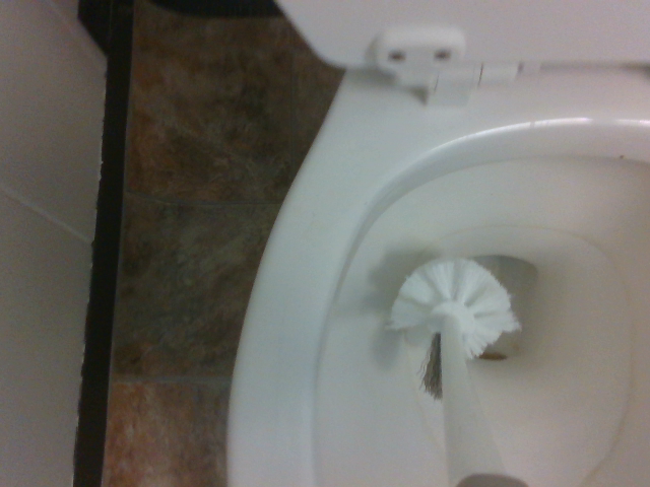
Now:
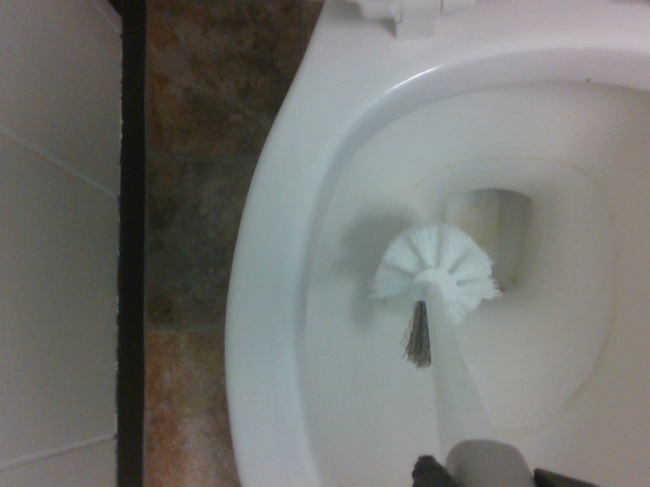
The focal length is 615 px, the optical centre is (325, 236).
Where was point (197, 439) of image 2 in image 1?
out of view
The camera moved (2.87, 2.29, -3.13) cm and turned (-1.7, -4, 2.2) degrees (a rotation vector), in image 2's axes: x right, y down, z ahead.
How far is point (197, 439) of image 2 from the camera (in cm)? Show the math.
In image 1: out of view, so can't triangulate
Depth by eye ≈ 66.2 cm
